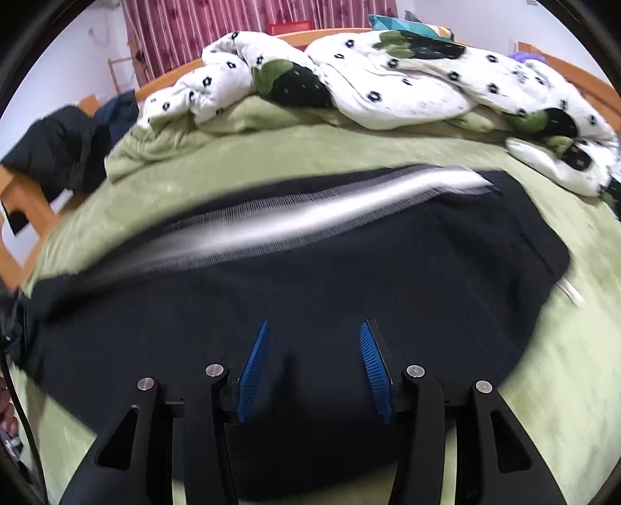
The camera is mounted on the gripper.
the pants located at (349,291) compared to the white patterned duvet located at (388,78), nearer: pants
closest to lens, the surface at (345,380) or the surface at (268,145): surface at (345,380)
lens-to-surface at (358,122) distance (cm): 40
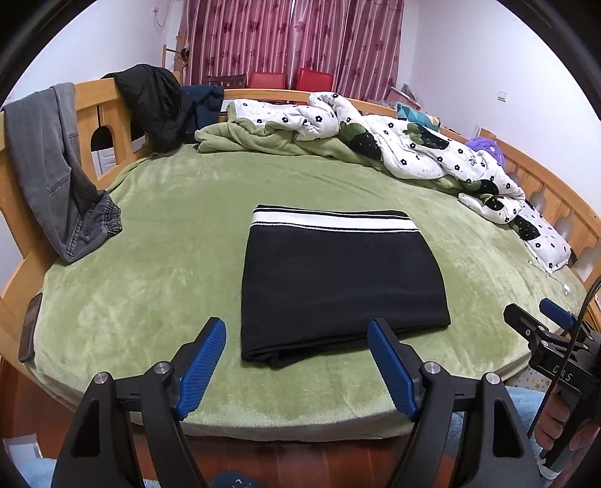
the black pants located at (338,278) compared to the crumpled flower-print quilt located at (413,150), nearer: black pants
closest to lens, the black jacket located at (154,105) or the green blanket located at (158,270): green blanket
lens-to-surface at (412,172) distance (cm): 77
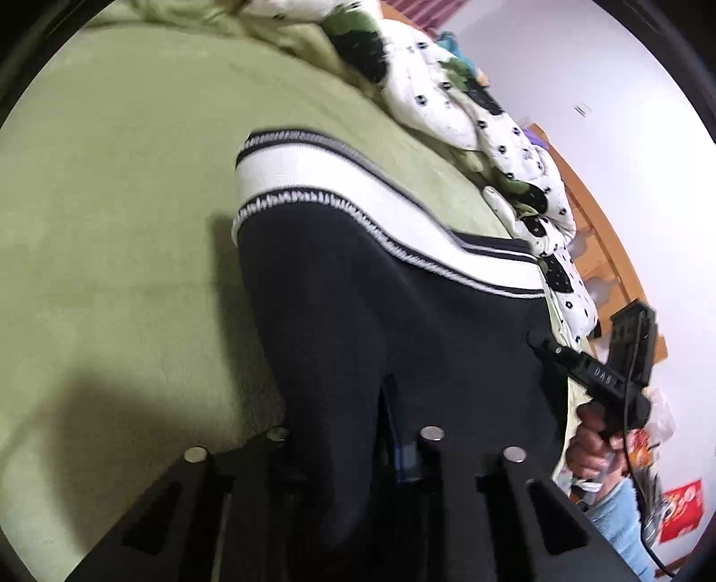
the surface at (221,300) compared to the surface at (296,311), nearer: surface at (296,311)
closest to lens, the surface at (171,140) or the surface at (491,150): surface at (171,140)
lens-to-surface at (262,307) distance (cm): 10
